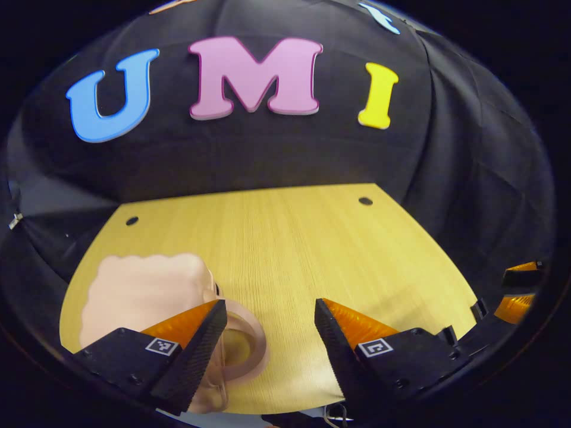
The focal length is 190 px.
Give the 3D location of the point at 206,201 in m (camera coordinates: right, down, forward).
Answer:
(-0.270, -0.048, 0.607)

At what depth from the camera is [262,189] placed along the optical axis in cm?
68.0

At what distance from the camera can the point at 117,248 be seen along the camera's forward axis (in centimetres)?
40.4

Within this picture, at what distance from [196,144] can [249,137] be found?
150 millimetres

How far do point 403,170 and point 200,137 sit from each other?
0.784 meters

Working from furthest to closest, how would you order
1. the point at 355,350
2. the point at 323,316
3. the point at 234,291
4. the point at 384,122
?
1. the point at 384,122
2. the point at 234,291
3. the point at 323,316
4. the point at 355,350

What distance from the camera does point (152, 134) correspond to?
1.248 feet

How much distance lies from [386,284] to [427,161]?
67.1 cm

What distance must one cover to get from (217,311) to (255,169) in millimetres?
518

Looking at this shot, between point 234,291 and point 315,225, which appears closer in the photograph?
point 234,291

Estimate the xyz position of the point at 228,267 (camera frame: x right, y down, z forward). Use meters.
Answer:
(-0.128, 0.139, 0.403)

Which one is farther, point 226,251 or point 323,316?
point 226,251

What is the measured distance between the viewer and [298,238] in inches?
19.28

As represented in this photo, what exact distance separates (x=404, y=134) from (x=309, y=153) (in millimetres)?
397

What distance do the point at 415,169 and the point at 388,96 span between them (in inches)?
16.61

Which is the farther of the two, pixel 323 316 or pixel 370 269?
pixel 370 269

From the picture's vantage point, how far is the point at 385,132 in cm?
54.4

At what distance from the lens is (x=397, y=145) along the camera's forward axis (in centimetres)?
59.0

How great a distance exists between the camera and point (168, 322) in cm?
8.1

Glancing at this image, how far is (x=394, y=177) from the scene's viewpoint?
2.329 ft

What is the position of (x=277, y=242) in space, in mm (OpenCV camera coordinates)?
(-20, 81, 476)

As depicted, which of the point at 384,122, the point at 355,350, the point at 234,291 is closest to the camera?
the point at 355,350

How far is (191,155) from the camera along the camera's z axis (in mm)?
474
